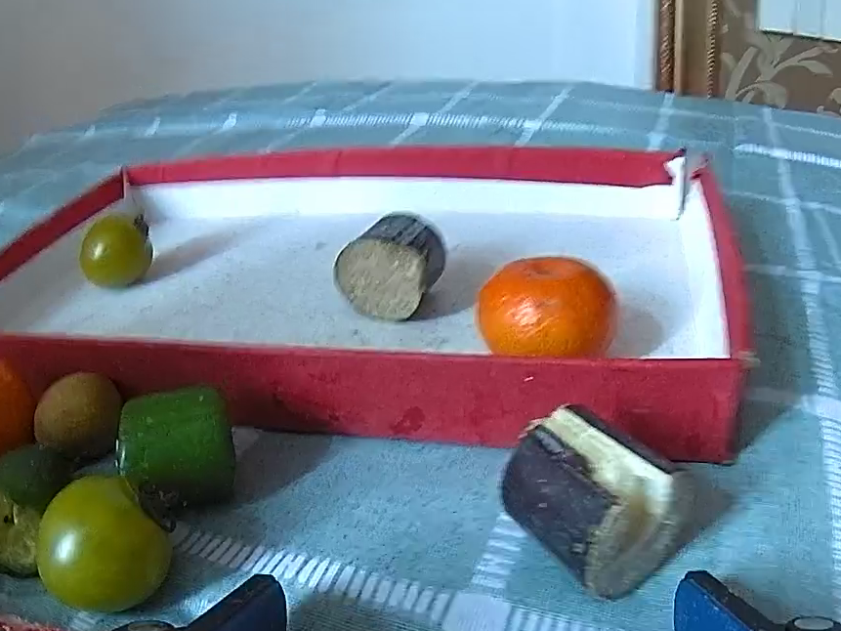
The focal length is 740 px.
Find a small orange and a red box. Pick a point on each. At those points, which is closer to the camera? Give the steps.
Small orange: at (550, 305), depth ~ 22.1 cm
Red box: at (675, 406), depth ~ 19.1 cm
Comparison: 19.1 < 22.1
Closer to the camera: red box
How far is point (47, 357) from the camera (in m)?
0.21
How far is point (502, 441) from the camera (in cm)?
20.8
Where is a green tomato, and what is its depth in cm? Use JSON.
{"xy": [105, 556], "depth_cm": 14.9}
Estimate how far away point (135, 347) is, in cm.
20.5
